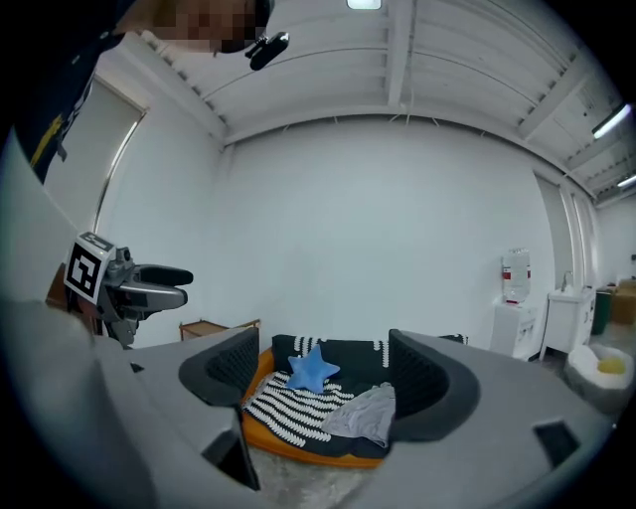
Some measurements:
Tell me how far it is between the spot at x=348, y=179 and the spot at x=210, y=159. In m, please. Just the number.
1.77
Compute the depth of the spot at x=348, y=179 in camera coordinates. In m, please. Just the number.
1.30
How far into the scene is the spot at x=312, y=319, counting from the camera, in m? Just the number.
1.18
